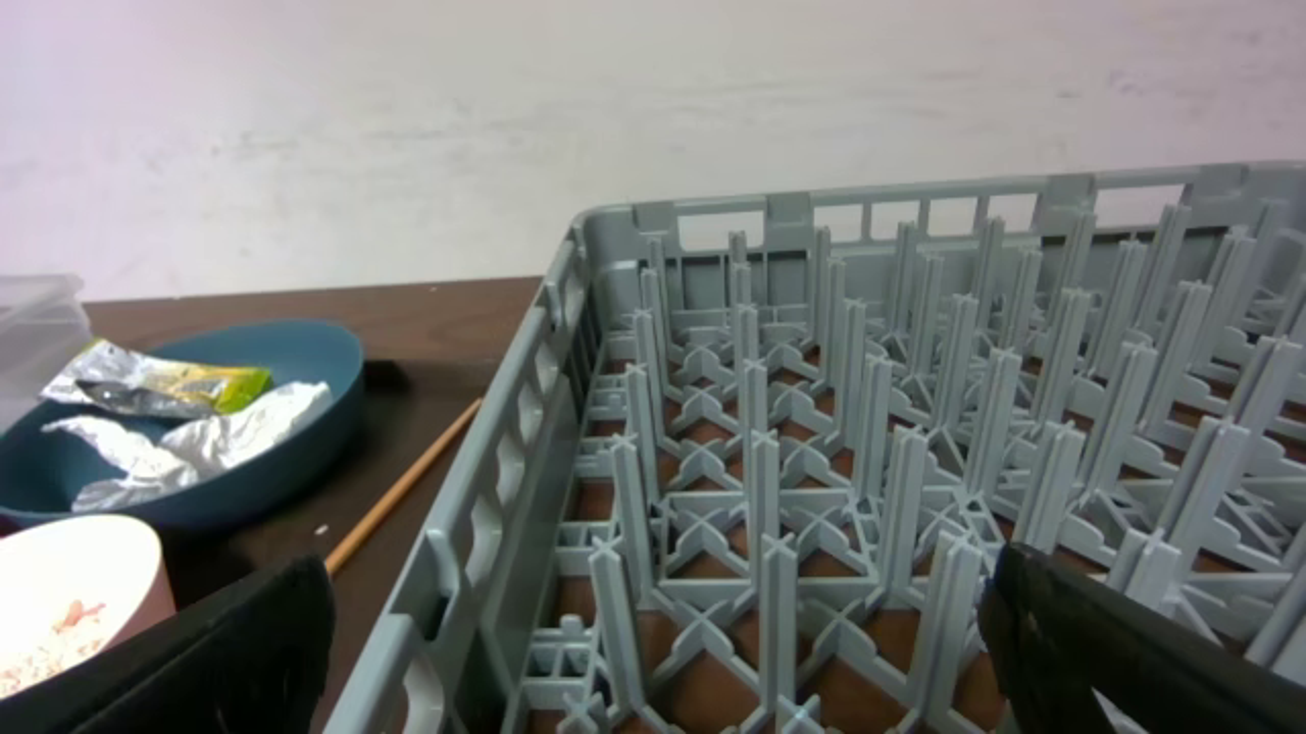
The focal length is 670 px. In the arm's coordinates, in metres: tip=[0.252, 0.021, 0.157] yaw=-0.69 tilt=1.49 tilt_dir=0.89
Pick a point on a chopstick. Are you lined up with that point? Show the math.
Chopstick: pixel (374, 518)
Going straight down, the gripper lands: below the picture
Error right in the picture ~ -0.165 m
Error up in the picture ~ 0.200 m
Picture right, in the arm's axes = (cos(yaw), sin(yaw)) = (cos(-0.69), sin(-0.69)) = (0.771, -0.637)
Picture up, in the arm's axes = (-sin(yaw), cos(yaw)) = (0.637, 0.771)
Move = error right * picture right + error up * picture up = -0.165 * (0.771, -0.637) + 0.200 * (0.637, 0.771) = (0.000, 0.259) m
Goal = tip + move = (0.252, 0.021) + (0.000, 0.259) = (0.252, 0.280) m
Length of the move = sqrt(0.000**2 + 0.259**2) = 0.259 m
Lined up (within 0.02 m)? 0.259 >= 0.02, so no
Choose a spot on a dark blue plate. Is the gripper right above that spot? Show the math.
Dark blue plate: pixel (311, 353)
Going straight down, the gripper lands: below the picture
Error right in the picture ~ -0.254 m
Error up in the picture ~ 0.340 m
Picture right, in the arm's axes = (cos(yaw), sin(yaw)) = (cos(-0.69), sin(-0.69)) = (0.771, -0.637)
Picture up, in the arm's axes = (-sin(yaw), cos(yaw)) = (0.637, 0.771)
Move = error right * picture right + error up * picture up = -0.254 * (0.771, -0.637) + 0.340 * (0.637, 0.771) = (0.021, 0.424) m
Goal = tip + move = (0.252, 0.021) + (0.021, 0.424) = (0.273, 0.445) m
Length of the move = sqrt(0.021**2 + 0.424**2) = 0.425 m
Lined up (within 0.02 m)? 0.425 >= 0.02, so no
